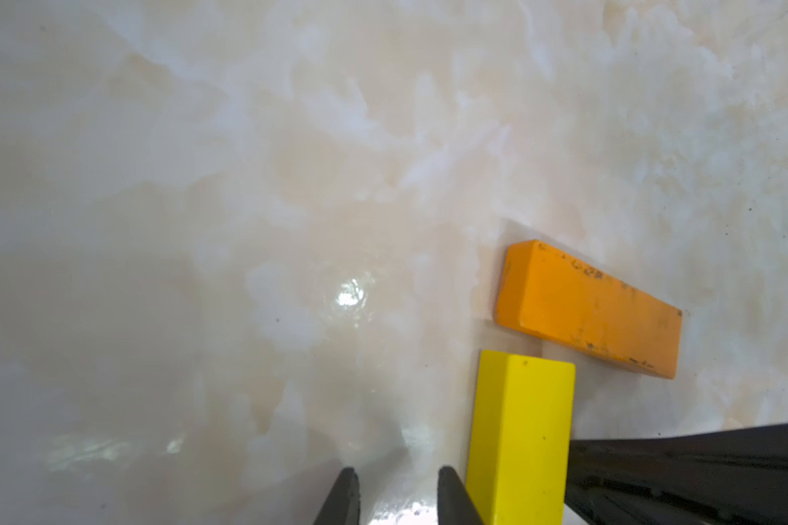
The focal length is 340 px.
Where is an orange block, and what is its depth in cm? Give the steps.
Pixel: (564, 302)
Edge pixels: (578, 349), (605, 273)
Apparent size = √((605 - 578)² + (349 - 273)²) = 81 px
Actual size ≈ 2.9 cm
Depth = focal length × actual size / apparent size = 340 × 2.9 / 81 = 12.2 cm
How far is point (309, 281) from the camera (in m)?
0.096
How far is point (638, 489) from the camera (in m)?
0.104
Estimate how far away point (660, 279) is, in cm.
16.1
